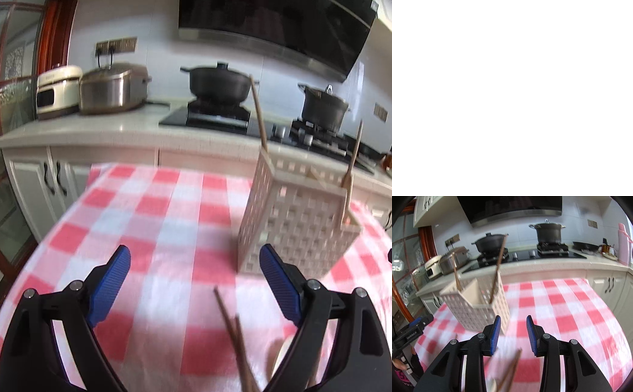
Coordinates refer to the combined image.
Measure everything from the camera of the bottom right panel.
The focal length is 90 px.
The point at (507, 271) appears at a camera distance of 42 centimetres.
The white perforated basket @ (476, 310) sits 19 centimetres from the camera.
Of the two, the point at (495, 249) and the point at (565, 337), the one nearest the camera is the point at (565, 337).
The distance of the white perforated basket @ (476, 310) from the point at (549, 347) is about 17 centimetres.
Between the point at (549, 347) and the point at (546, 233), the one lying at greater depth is the point at (546, 233).
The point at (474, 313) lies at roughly 19 centimetres from the camera.
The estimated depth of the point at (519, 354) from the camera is 18 centimetres.
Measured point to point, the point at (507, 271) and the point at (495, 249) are 30 centimetres apart.
